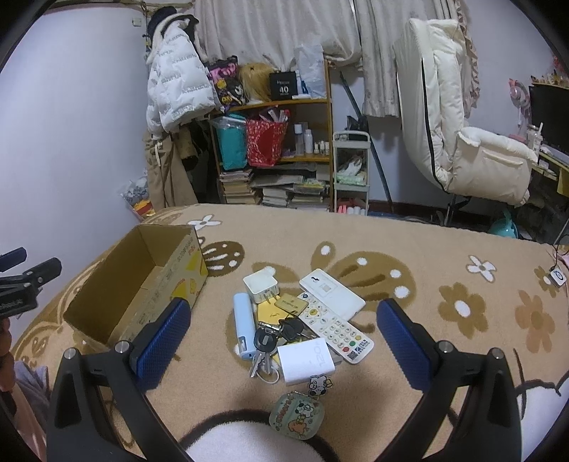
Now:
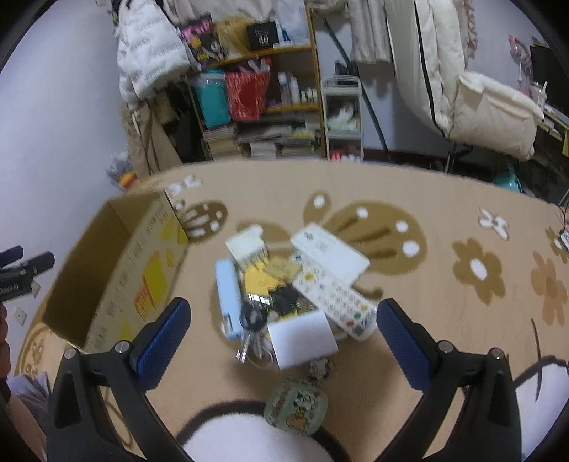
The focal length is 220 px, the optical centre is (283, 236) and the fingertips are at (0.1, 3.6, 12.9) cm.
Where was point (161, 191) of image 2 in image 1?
[192, 227]
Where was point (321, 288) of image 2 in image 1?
[323, 321]
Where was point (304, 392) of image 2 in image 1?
[305, 402]
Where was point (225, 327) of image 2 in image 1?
[240, 347]
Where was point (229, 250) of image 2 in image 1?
[246, 285]
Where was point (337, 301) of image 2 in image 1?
[336, 332]
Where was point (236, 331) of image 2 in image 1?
[249, 351]
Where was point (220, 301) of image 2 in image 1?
[236, 326]
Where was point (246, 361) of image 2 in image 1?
[256, 377]
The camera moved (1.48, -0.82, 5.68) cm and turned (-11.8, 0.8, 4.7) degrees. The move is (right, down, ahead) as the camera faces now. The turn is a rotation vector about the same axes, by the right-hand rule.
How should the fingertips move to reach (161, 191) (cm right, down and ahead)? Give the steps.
Same point in image 1: (192, 227)
Lens distortion: too large to triangulate
Depth ≈ 27.9 cm
Right of the camera ≈ -17.6 cm
Down from the camera ≈ -6.6 cm
Offset = (right, down, depth) − fingertips = (-17.6, -6.6, 27.9) − (0.1, 3.6, 12.9) = (-17.7, -10.2, 15.0) cm
Between the fingers? no
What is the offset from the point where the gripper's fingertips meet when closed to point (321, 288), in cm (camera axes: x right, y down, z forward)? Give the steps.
Same point in image 1: (323, 321)
Lens distortion: too large to triangulate
Depth ≈ 25.0 cm
Right of the camera ≈ 4.5 cm
Down from the camera ≈ 6.0 cm
Offset = (right, down, depth) − fingertips = (4.5, 6.0, 25.0) − (0.1, 3.6, 12.9) = (4.4, 2.4, 12.1) cm
Between the fingers? no
